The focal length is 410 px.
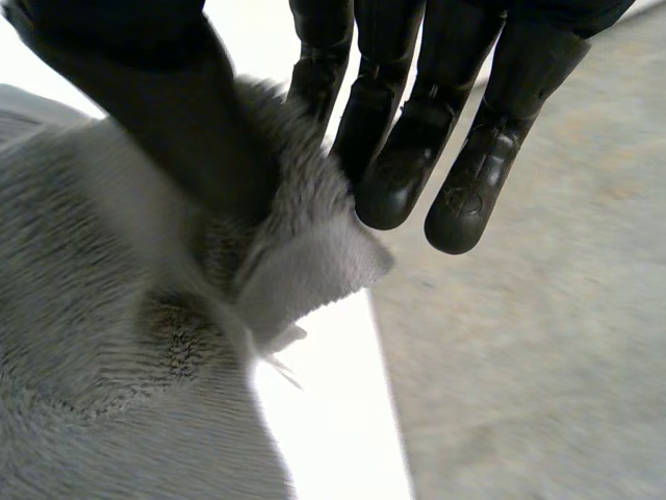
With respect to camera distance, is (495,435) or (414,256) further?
(414,256)

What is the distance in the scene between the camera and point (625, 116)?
25.41 inches

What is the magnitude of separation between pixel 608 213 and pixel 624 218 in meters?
0.022

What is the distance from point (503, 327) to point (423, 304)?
12.3cm

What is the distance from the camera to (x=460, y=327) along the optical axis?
61.2 centimetres

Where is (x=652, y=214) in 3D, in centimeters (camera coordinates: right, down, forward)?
(45.2, -4.5, 56.7)

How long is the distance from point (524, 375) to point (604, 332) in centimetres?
11.4

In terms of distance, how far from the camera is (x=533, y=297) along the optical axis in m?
0.585

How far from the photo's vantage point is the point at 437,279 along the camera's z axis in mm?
660

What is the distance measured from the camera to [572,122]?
68.1cm

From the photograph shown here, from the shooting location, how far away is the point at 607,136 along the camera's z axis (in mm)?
644

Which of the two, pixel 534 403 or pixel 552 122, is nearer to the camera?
pixel 534 403

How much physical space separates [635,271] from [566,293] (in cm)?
8.9

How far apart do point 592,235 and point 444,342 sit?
263mm

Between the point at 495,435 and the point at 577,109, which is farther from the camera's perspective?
the point at 577,109

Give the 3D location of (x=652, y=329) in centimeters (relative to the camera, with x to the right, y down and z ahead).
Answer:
(40.5, 10.4, 50.8)

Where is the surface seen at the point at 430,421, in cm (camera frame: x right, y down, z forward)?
(14.1, 24.5, 57.2)

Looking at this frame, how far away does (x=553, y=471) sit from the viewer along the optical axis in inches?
19.23

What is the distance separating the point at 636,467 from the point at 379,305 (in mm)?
377

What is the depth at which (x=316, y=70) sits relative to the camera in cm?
13.8

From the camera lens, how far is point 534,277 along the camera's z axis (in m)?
0.598
